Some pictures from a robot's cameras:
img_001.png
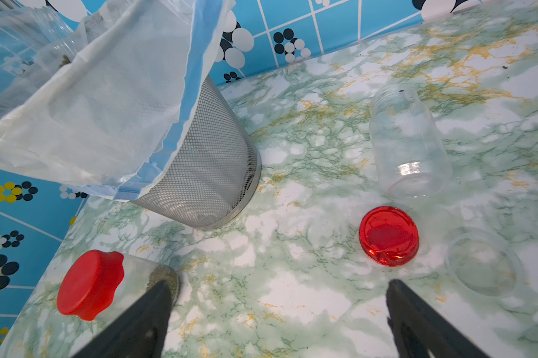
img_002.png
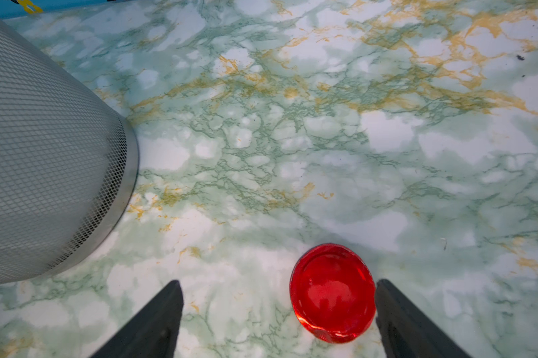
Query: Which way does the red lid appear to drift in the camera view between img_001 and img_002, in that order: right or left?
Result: right
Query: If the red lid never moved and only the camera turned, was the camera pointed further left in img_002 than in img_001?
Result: yes
